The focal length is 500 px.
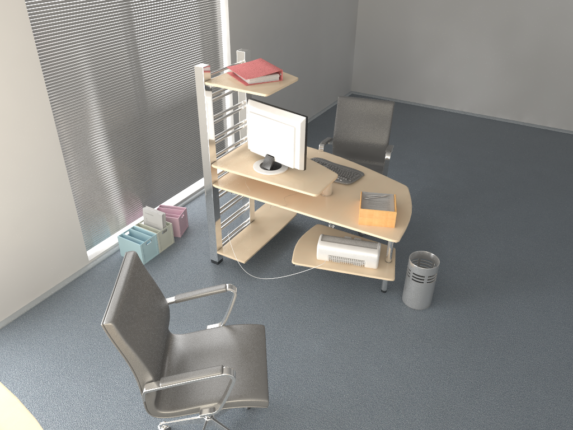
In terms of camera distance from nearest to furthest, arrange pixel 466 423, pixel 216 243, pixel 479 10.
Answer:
pixel 466 423
pixel 216 243
pixel 479 10

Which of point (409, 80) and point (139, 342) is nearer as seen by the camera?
point (139, 342)

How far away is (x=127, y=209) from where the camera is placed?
13.8 ft

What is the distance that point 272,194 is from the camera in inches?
136

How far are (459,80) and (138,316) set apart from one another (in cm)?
599

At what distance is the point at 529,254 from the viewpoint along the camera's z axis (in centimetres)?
413

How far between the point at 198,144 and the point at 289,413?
2842 millimetres

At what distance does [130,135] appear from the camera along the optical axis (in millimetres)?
4003

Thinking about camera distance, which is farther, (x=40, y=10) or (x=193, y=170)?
(x=193, y=170)

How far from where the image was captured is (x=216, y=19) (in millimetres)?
4549

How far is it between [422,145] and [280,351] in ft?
12.2

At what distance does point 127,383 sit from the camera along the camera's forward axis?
2.97 meters

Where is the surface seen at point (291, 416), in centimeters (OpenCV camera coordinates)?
(3, 113, 279)

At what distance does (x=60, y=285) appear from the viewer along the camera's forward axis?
3.69 metres

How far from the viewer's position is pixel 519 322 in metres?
3.45

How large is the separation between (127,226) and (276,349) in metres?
1.89

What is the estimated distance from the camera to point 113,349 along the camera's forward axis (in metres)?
3.19

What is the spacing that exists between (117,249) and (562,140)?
5.42 meters

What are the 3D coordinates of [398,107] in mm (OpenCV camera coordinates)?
(1614, -1542, 7139)

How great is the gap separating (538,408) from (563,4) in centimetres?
499

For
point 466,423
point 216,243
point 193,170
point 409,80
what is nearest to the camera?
point 466,423

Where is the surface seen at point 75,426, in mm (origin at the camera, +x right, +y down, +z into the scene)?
(-1153, 1156, 2717)

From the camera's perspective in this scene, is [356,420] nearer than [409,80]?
Yes
